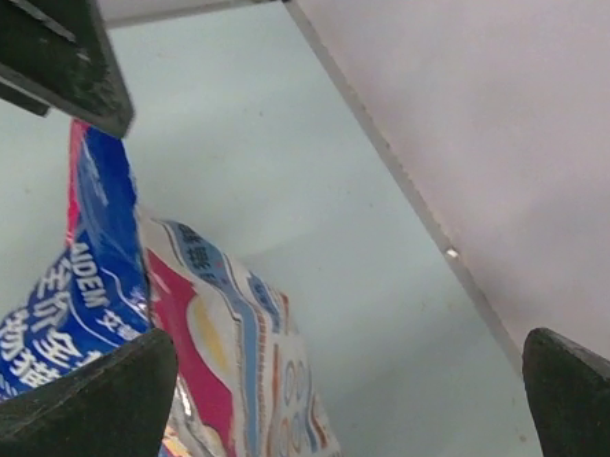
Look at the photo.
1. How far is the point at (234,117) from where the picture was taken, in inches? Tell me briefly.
Looking through the camera, the point at (234,117) is about 24.1 in away.
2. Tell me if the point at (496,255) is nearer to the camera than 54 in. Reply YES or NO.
YES
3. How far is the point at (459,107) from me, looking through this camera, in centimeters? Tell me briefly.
From where the picture was taken, the point at (459,107) is about 57.1 cm away.
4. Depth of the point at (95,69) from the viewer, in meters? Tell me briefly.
The point at (95,69) has a depth from the camera of 0.221 m.
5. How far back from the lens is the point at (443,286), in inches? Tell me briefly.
In this image, the depth of the point at (443,286) is roughly 23.9 in.
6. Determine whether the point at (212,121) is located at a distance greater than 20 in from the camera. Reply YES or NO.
YES
